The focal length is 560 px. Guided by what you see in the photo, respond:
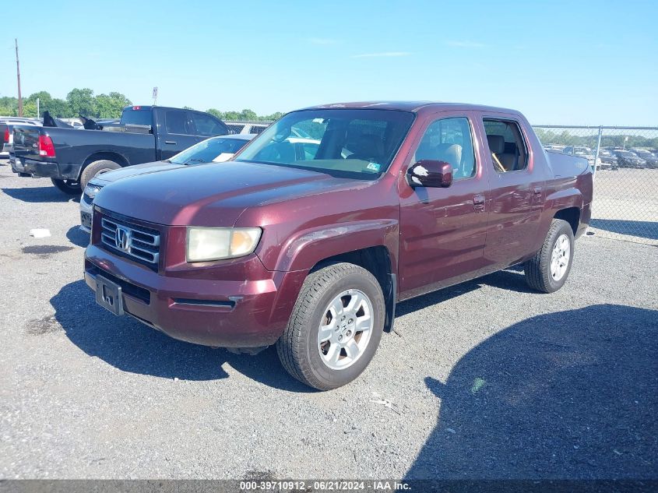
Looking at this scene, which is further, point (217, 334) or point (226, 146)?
point (226, 146)

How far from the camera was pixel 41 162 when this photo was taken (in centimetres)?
976

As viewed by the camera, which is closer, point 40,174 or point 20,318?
point 20,318

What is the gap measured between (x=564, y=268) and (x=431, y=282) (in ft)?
8.50

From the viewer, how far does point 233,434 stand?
3.18 metres

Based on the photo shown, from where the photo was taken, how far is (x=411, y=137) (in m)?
4.20

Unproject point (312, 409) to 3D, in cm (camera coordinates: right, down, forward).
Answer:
(-10, 103, 351)

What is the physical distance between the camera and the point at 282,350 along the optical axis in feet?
11.4

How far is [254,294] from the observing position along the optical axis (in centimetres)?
317

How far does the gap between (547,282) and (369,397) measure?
3138 mm

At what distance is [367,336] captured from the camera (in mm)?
3844

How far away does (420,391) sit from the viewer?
3.79m

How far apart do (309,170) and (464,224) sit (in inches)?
53.4

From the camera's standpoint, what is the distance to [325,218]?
348 centimetres

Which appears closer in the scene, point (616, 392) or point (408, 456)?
point (408, 456)

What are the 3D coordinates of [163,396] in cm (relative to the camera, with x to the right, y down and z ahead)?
(-106, 96, 357)

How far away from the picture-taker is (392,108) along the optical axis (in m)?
4.50

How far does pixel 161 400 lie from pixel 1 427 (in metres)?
0.87

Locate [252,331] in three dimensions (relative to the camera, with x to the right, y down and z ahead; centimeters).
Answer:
(-44, 49, 323)

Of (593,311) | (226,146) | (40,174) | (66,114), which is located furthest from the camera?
(66,114)

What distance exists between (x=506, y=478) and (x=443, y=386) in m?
1.02

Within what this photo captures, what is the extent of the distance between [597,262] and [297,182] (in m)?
5.73

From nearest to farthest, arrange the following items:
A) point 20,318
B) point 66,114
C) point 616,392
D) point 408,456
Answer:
point 408,456, point 616,392, point 20,318, point 66,114
